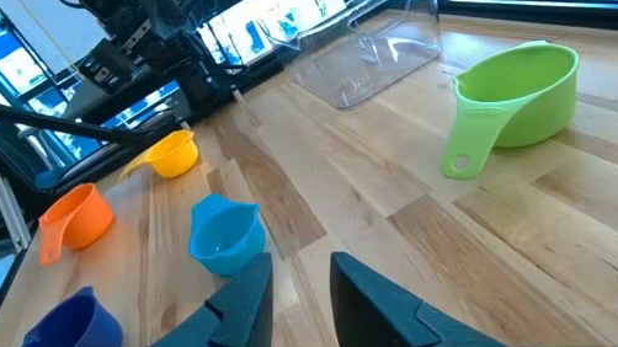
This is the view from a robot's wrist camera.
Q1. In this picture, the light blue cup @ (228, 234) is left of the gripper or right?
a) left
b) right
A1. a

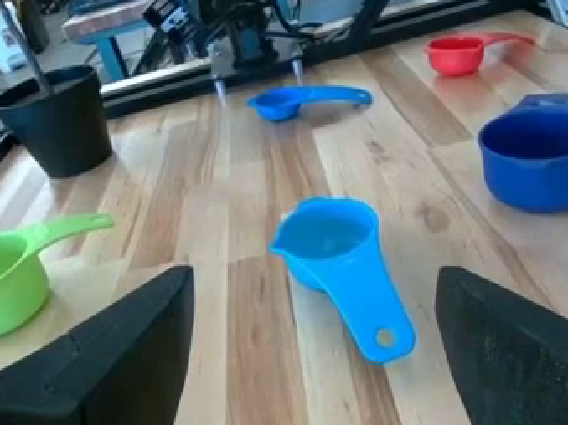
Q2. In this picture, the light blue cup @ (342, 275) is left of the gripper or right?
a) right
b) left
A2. a

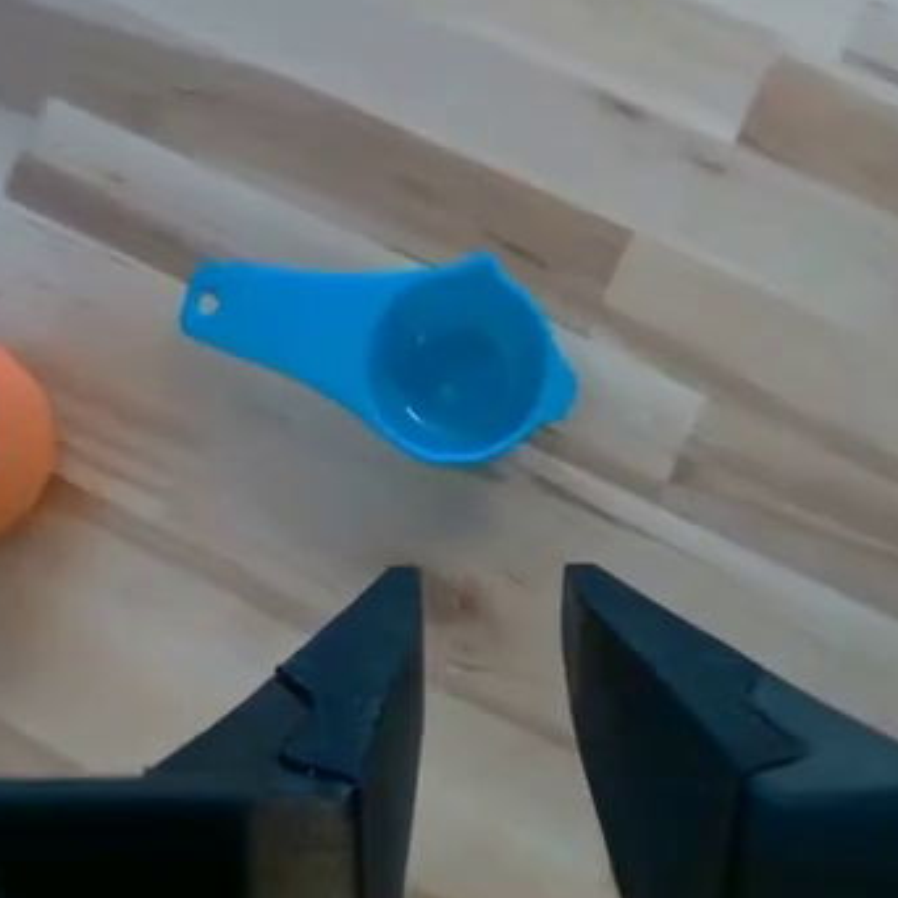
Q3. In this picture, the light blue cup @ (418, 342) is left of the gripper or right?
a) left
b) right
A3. a

